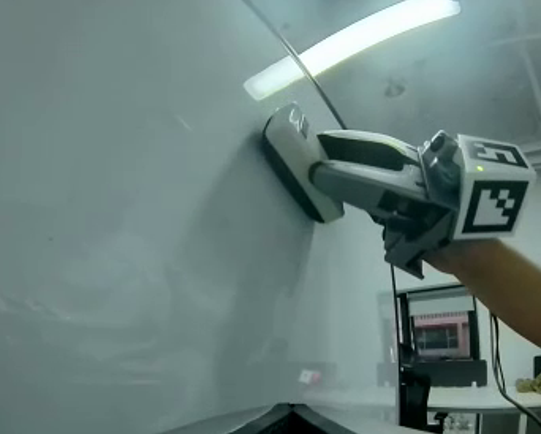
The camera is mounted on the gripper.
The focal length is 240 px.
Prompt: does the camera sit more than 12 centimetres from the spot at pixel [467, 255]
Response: Yes

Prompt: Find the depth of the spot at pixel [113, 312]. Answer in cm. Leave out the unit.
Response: 9

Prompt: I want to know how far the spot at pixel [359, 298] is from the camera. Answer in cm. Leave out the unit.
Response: 34

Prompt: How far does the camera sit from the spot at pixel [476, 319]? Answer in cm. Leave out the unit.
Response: 166

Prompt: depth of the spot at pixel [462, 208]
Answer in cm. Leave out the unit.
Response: 16

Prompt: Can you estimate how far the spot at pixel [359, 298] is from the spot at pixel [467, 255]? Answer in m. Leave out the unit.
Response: 0.18

